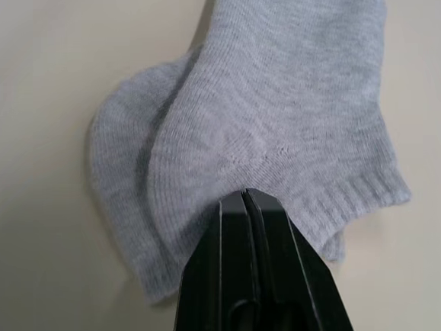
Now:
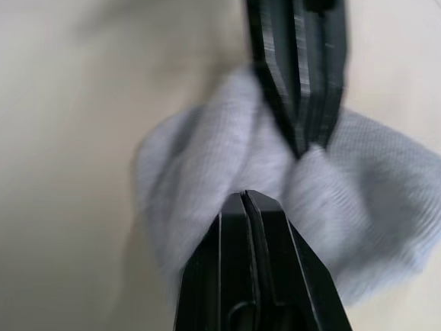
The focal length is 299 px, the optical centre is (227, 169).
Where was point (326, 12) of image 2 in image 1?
moved
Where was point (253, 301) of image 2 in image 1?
on the gripper
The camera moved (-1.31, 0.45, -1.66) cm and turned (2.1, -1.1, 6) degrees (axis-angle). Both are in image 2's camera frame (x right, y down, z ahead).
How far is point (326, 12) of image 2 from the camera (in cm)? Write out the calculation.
Match in image 1: it moved, so can't triangulate
Estimated depth ≈ 9.8 cm
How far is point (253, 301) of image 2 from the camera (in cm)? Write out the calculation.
Match in image 1: it moves with the camera, so can't triangulate
Estimated depth ≈ 5.6 cm
